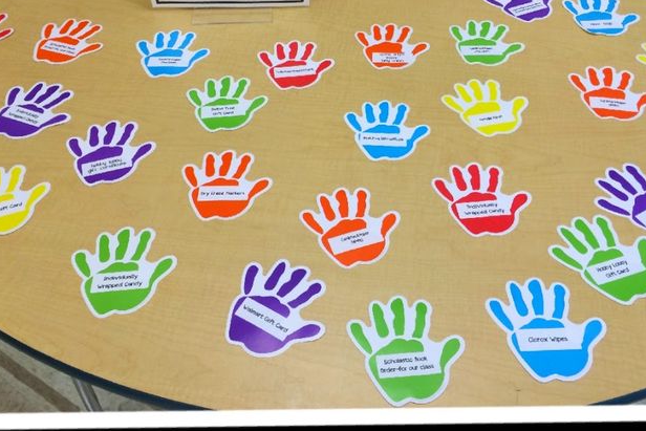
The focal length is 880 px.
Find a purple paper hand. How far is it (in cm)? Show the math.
Position in the image: (272, 309)
Edges: (243, 349), (304, 267)
Span in the image = √((304 - 243)² + (349 - 267)²) = 102 px
Actual span ≈ 11.5 cm
Distance = focal length × actual span / span in the image = 880 × 11.5 / 102 = 99.2 cm
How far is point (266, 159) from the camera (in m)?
1.159
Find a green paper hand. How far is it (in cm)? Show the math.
Position in the image: (404, 351)
Edges: (370, 304), (436, 396)
Span in the image = √((436 - 370)² + (396 - 304)²) = 113 px
Actual span ≈ 12.4 cm
Distance = focal length × actual span / span in the image = 880 × 12.4 / 113 = 96.6 cm
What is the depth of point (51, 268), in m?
1.050
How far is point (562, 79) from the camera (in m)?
1.260
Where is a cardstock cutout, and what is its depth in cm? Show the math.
Position in the image: (545, 331)
Edges: (505, 288), (588, 370)
Span in the image = √((588 - 505)² + (370 - 288)²) = 117 px
Actual span ≈ 12.9 cm
Distance = focal length × actual span / span in the image = 880 × 12.9 / 117 = 97.0 cm
